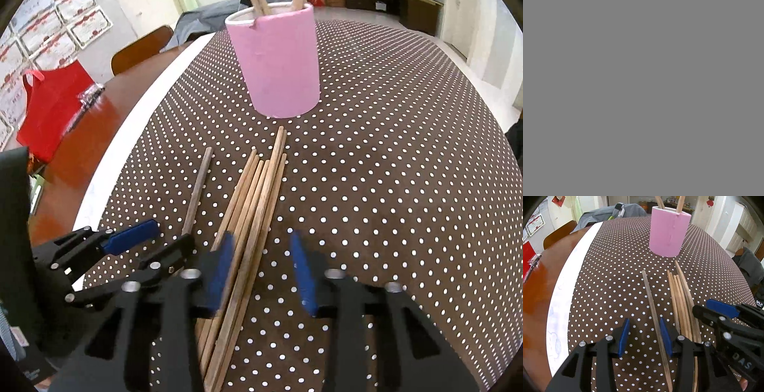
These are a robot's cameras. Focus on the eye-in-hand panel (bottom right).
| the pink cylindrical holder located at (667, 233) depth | 14.0 cm. |
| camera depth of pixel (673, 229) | 12.8 cm. |
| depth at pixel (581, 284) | 15.0 cm. |
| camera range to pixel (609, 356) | 5.5 cm. |
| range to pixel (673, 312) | 13.3 cm. |
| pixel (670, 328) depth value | 9.0 cm. |
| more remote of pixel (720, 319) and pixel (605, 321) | Pixel (605, 321). |
